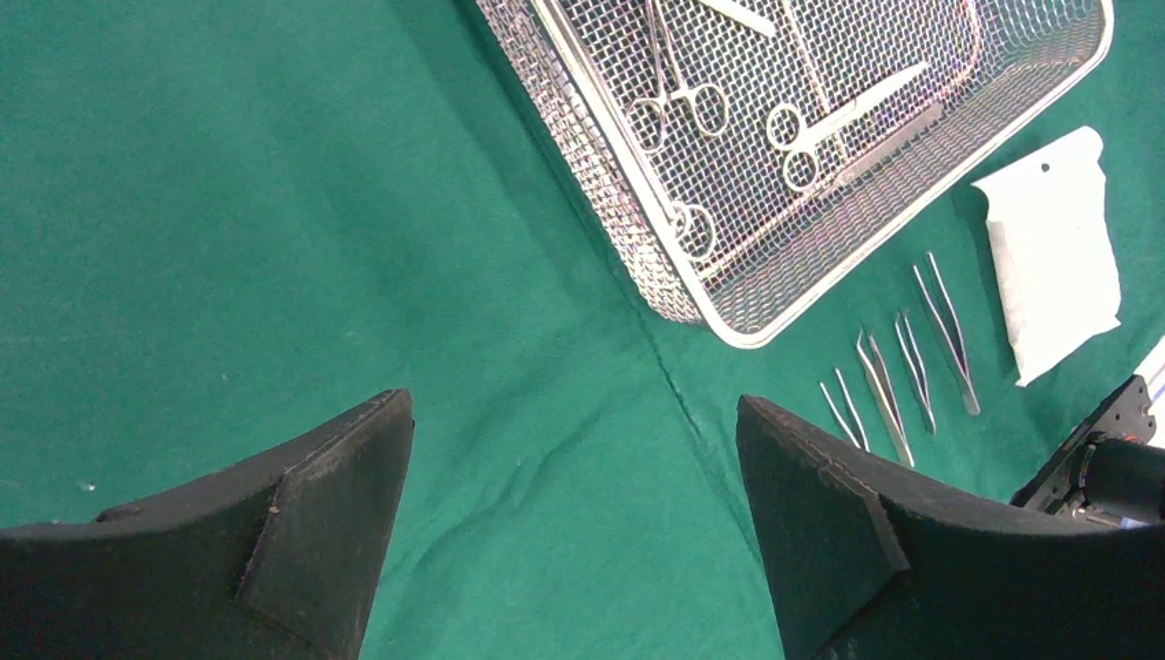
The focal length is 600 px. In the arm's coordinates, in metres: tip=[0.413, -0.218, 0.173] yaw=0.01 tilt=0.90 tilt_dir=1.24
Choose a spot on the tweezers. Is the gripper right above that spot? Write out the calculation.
Tweezers: pixel (952, 333)
Going straight down, the gripper lands at: (455, 358)
Gap right in the image ≈ 0.362 m
Gap up in the image ≈ 0.006 m
Image right, in the arm's axes = (cos(yaw), sin(yaw)) = (cos(0.01), sin(0.01)) = (1.000, 0.010)
Image up, in the arm's axes = (-sin(yaw), cos(yaw)) = (-0.010, 1.000)
Move = gap right · image right + gap up · image up = 0.362 · (1.000, 0.010) + 0.006 · (-0.010, 1.000) = (0.362, 0.010) m
Target = tip + move = (0.413, -0.218) + (0.362, 0.010) = (0.775, -0.208) m
Length of the move = √(0.362² + 0.010²) = 0.362 m
Lined up (within 0.02 m)? 0.362 ≥ 0.02, so no
